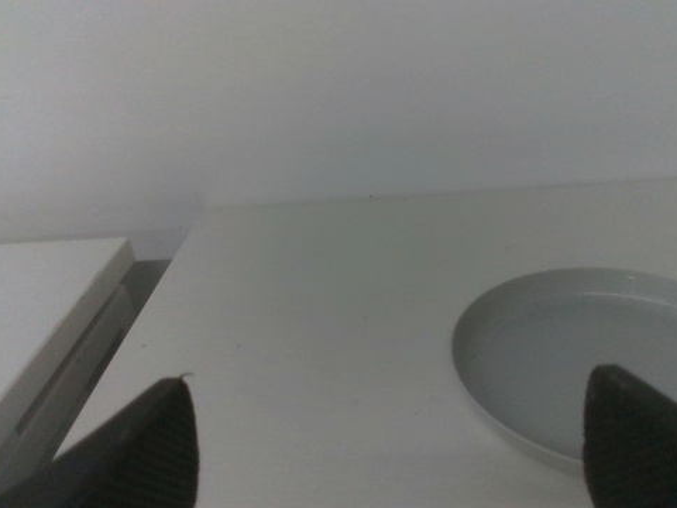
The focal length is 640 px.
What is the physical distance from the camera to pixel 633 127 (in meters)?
0.59

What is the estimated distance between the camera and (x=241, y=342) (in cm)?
43.9

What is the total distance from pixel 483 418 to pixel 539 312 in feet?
0.37

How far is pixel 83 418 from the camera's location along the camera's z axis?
390mm

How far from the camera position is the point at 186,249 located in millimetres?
582

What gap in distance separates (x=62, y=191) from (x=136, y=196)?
7.3cm

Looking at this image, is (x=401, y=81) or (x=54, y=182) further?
(x=54, y=182)

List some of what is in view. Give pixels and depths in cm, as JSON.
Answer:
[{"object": "grey bowl", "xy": [624, 353], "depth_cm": 37.6}, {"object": "white ledge", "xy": [3, 325], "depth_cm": 49.4}]

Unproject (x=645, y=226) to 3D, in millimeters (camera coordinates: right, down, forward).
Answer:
(253, -23, 515)

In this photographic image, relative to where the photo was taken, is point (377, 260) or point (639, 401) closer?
point (639, 401)

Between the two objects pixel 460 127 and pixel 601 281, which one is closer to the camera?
pixel 601 281

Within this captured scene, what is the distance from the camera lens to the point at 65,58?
0.59 m

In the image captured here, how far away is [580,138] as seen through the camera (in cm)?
59.6

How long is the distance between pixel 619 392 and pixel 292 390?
11.94 inches

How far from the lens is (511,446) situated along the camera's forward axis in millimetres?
325

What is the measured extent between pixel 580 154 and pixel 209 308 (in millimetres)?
376

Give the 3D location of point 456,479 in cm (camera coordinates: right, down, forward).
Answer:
(5.8, 11.1, 31.2)

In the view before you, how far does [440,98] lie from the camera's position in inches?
23.11
